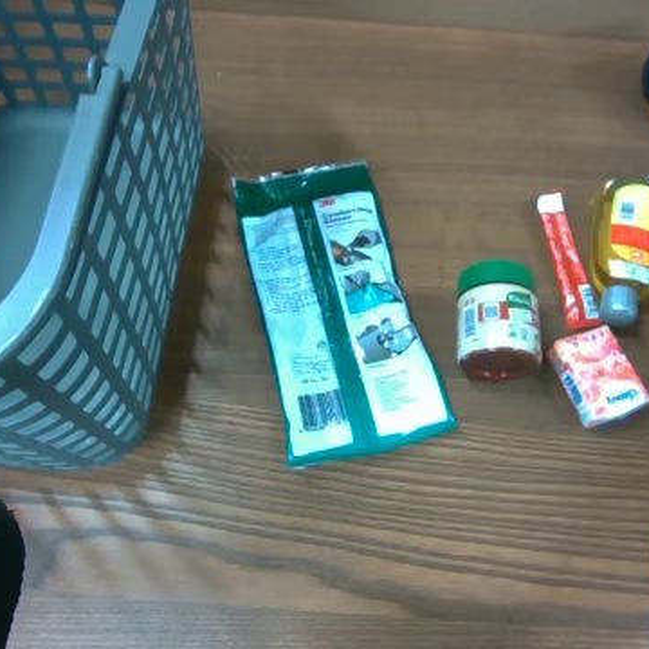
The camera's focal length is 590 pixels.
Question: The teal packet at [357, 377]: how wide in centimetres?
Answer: 12.3 cm.

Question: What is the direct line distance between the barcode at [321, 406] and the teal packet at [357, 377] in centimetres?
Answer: 3.9 cm.

